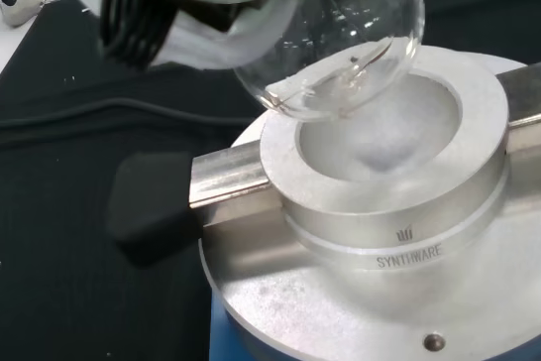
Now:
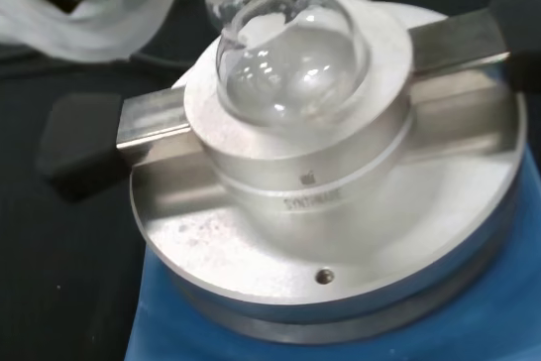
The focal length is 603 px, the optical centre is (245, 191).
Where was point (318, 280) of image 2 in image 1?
[427, 346]
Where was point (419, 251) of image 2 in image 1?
[538, 311]
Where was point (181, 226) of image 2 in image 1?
[262, 289]
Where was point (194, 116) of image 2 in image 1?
[274, 172]
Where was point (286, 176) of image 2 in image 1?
[382, 231]
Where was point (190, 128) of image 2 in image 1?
[270, 184]
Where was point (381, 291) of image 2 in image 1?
[500, 357]
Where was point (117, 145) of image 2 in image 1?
[191, 204]
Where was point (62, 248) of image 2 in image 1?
[110, 313]
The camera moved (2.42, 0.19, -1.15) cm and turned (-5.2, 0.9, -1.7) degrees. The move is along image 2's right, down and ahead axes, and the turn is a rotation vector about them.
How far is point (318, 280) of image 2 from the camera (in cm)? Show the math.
In image 1: (427, 346)
Lens distortion: small
Corrected for the turn = (427, 346) rotated by (5.2, -0.9, 1.7) degrees = (410, 293)
Shift in x = 410 - 318 = 92 px
Pixels from centre = 410 - 245 = 165 px
Depth = (focal length * move right - pixels from centre * move ahead) / shift = (603 * 2.42 - 165 * (-1.15)) / 92 = (1459.26 - (-189.75)) / 92 = 1649.01 / 92 = 17.9 cm
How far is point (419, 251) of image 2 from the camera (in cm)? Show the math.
In image 1: (538, 311)
Lens distortion: small
Corrected for the turn = (538, 311) rotated by (5.2, -0.9, 1.7) degrees = (520, 263)
Shift in x = 520 - 419 = 101 px
Pixels from centre = 520 - 245 = 275 px
Depth = (focal length * move right - pixels from centre * move ahead) / shift = (603 * 2.42 - 275 * (-1.15)) / 101 = (1459.26 - (-316.25)) / 101 = 1775.51 / 101 = 17.6 cm
